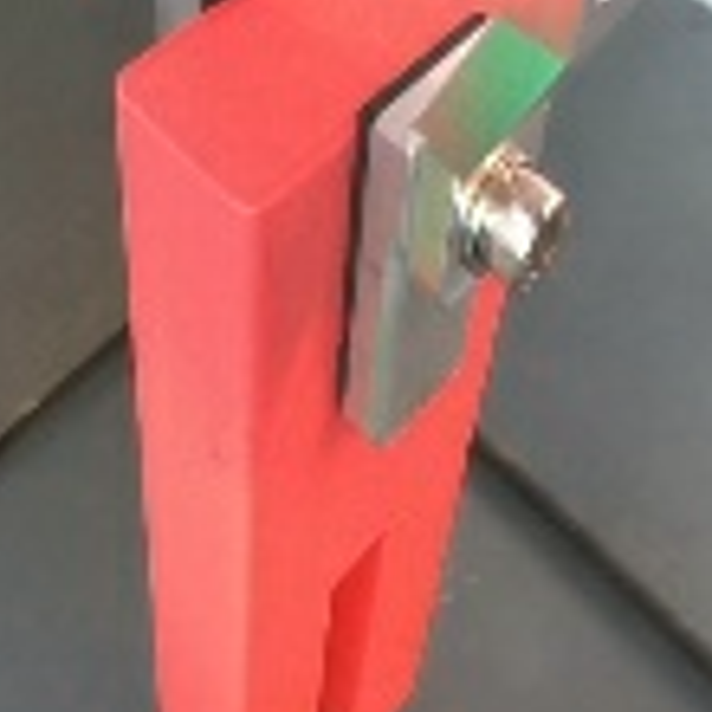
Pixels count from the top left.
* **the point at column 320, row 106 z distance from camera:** 0.131 m
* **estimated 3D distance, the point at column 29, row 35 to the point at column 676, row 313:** 0.221 m
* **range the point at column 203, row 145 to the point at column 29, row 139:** 0.235 m
